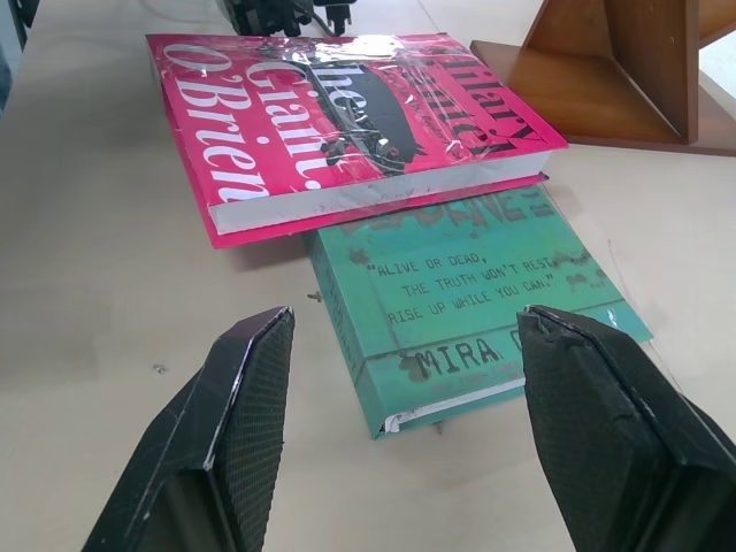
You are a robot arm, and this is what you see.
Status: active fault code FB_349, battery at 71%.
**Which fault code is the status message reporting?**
FB_349

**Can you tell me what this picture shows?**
A gripper's two dark jaws point towards a pair of overlapping books on a pale surface, with a brown wooden object behind them.

**Tell which is farther away: point (177, 61) or point (342, 411).**
point (177, 61)

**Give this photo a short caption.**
Two books before a robot gripper

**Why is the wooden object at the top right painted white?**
It isn't painted white; the wooden object is brown.

**Say the depth of the teal-blue book near (483, 286). I need it in metres.**
0.250 meters

**how far is it the teal-blue book near (483, 286) to the pink book near (345, 109)
I need it in metres.**
0.134 meters

